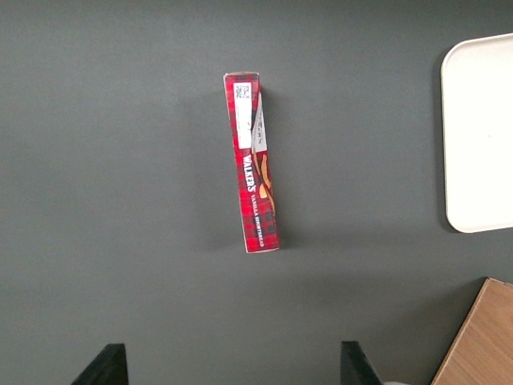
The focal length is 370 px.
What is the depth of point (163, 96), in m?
0.511
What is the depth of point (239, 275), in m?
0.569
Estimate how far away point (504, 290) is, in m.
0.514
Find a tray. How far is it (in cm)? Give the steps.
Pixel: (501, 128)
Opposite edges: (498, 35), (498, 228)
Size in pixels = 228 - 35 = 193 px
True size: about 26.6 cm
Depth = focal length * true size / size in pixels = 370 * 26.6 / 193 = 51.0 cm
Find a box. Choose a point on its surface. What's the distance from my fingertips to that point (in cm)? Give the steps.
Where the fingertips would meet: pixel (231, 344), depth: about 16.3 cm
Box: pixel (254, 163), depth: about 42.5 cm
Forward = object depth - fingertip depth = 42.5 - 16.3 = 26.2 cm
Right of the fingertips: about 0.7 cm
Down from the fingertips: about -12.7 cm
Straight-line distance = sqrt(forward^2 + right^2 + down^2) = sqrt(26.2^2 + 0.7^2 + (-12.7)^2) = 29.1 cm
